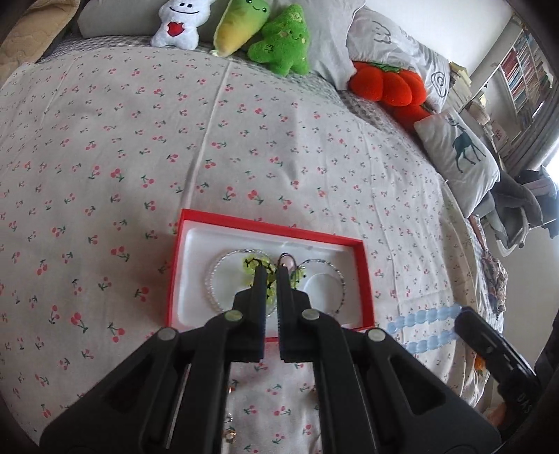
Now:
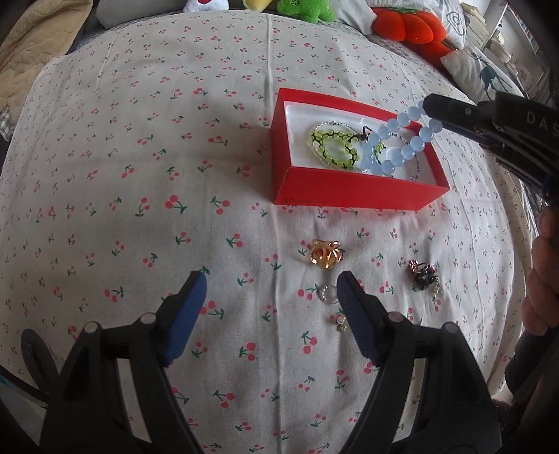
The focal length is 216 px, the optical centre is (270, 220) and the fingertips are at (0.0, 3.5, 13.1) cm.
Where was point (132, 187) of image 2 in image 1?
[44, 289]
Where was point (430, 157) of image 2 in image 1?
[361, 274]
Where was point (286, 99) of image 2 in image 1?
[191, 218]
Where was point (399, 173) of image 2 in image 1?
[318, 305]
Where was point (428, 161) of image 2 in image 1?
[358, 279]
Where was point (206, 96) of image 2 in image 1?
[121, 183]
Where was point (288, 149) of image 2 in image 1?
[174, 303]
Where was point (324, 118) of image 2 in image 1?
[235, 244]
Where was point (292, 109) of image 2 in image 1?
[197, 232]
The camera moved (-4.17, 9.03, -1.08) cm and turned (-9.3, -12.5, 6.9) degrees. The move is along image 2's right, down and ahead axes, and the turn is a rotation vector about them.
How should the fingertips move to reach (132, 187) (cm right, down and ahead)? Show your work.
Same point in image 1: (44, 289)
Lens distortion: too large to triangulate
Depth ≈ 16.0 cm
Right of the camera ≈ -12.1 cm
Down from the camera ≈ -2.9 cm
Offset = (right, down, depth) - fingertips = (-12.1, -2.9, 16.0) - (0.0, 3.5, 13.1) = (-12.1, -6.4, 2.9) cm
Would the fingertips close on that exact spot? no
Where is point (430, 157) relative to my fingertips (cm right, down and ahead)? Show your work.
Same point in image 1: (361, 274)
Lens distortion: too large to triangulate
Depth ≈ 18.6 cm
Right of the camera ≈ 18.1 cm
Down from the camera ≈ -7.0 cm
Offset = (right, down, depth) - fingertips = (18.1, -7.0, 18.6) - (0.0, 3.5, 13.1) = (18.1, -10.5, 5.5) cm
Would the fingertips close on that exact spot? no
